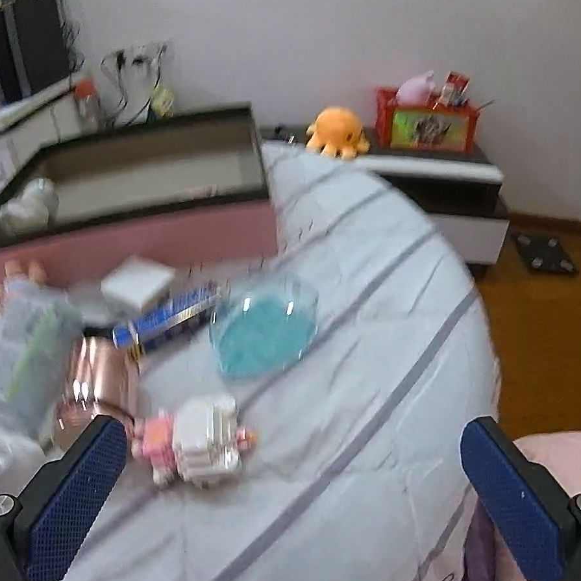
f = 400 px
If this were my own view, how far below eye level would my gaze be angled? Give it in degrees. roughly 42 degrees
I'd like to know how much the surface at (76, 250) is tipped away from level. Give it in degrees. roughly 87 degrees
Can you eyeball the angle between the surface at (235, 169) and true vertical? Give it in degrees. roughly 88 degrees
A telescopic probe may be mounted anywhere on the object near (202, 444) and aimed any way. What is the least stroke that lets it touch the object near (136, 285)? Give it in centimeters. roughly 8.7 centimeters
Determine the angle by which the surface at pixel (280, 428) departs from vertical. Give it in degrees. roughly 90 degrees
